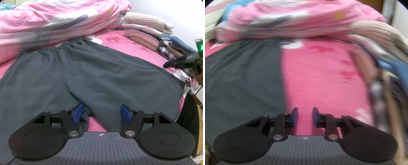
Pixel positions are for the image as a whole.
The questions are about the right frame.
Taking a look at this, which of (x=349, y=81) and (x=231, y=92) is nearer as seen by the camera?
(x=231, y=92)

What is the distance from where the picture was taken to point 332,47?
42.6 cm

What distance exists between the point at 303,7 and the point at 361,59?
0.419 meters

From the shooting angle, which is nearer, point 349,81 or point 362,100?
point 362,100

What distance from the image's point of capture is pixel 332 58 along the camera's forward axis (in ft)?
1.114

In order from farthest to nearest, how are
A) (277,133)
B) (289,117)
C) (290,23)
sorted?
(290,23), (289,117), (277,133)

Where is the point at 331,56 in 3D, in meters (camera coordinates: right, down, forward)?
(0.099, -0.119, 0.351)

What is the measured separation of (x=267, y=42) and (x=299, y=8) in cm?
27.6

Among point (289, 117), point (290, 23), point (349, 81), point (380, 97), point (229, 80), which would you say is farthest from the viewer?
point (290, 23)

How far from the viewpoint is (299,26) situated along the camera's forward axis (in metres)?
0.430

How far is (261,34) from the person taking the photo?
0.435m

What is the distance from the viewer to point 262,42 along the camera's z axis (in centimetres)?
35.2

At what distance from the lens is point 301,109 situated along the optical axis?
0.539 feet

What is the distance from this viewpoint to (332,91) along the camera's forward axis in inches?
8.17

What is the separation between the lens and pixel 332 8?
0.371 m

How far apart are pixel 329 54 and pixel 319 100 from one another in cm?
24.8

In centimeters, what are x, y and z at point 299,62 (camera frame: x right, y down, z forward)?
(-2.2, -7.3, 28.3)

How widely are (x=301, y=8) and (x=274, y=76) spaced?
0.445 m

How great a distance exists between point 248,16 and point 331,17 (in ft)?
1.510

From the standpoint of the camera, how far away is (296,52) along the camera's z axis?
338mm

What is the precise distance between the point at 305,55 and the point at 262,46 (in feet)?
0.578

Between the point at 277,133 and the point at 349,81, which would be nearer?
the point at 277,133

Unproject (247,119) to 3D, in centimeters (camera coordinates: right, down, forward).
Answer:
(-10.0, 5.6, 13.4)
